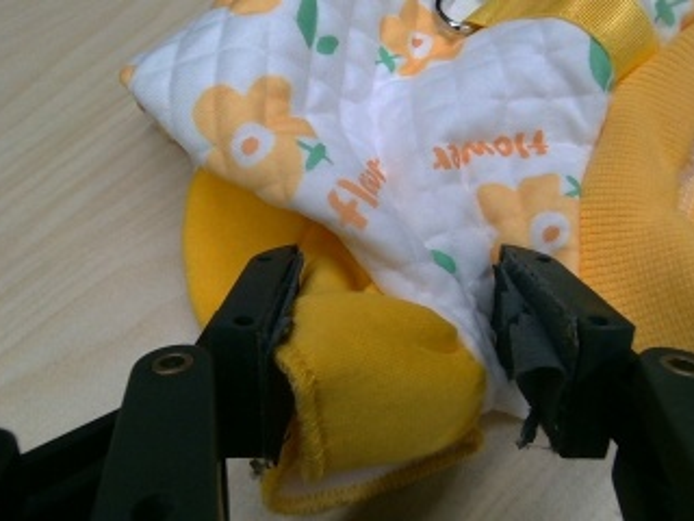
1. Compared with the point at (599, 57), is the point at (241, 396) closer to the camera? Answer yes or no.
Yes.
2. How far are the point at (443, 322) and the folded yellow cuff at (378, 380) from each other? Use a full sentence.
The real-world distance between the point at (443, 322) and the folded yellow cuff at (378, 380) is approximately 1.8 cm.
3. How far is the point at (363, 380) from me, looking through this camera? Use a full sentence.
The point at (363, 380) sits 7.1 cm from the camera.
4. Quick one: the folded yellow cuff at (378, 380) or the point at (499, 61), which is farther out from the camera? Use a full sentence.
Looking at the point at (499, 61) and the folded yellow cuff at (378, 380), the one further back is the point at (499, 61).
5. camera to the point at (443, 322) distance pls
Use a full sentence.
Relative to the camera, the point at (443, 322) sits at a depth of 8.3 cm.
